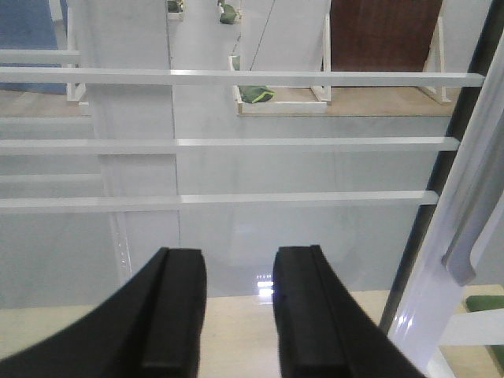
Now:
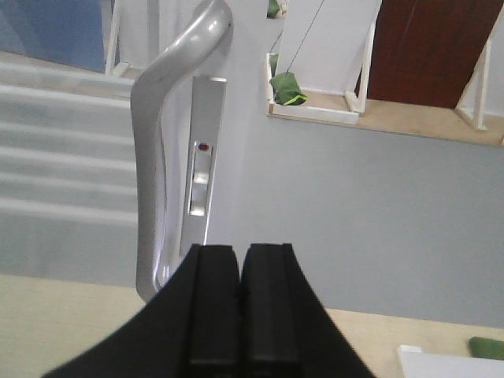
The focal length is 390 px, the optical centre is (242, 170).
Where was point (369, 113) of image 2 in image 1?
[337, 101]
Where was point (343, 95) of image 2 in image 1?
[309, 87]
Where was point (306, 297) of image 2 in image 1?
on the gripper
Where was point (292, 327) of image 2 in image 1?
on the gripper
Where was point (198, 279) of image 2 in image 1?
on the gripper
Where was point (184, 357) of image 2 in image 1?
on the gripper
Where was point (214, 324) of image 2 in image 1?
on the gripper
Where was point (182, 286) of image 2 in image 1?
on the gripper
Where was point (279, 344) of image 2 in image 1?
on the gripper
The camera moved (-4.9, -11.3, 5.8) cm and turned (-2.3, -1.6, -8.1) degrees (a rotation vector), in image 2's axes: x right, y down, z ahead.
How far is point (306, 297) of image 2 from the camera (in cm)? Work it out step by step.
Match in image 1: it moves with the camera, so can't triangulate
Depth ≈ 9.3 cm
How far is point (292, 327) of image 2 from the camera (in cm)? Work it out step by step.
Match in image 1: it moves with the camera, so can't triangulate
Depth ≈ 8.1 cm
